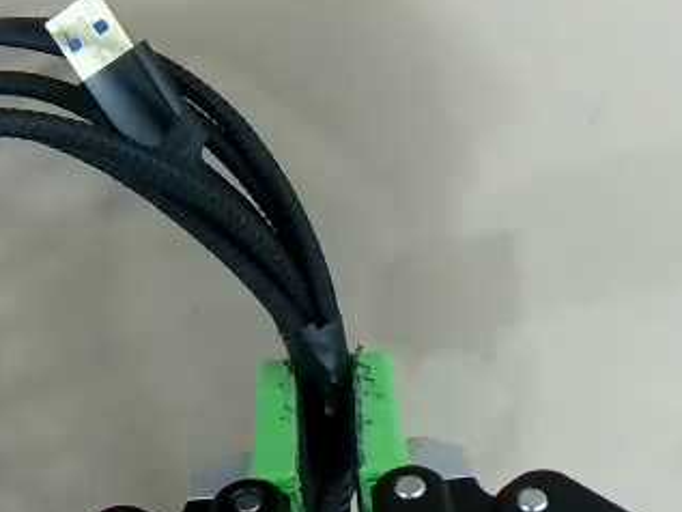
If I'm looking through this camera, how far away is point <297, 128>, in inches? approx. 6.6 inches
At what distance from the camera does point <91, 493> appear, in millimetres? approx. 197 millimetres
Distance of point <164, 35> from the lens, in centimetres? approx. 15.7 centimetres
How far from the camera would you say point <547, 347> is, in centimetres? approx. 19.4 centimetres
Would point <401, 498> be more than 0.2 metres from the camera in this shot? no
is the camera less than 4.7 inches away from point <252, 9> no
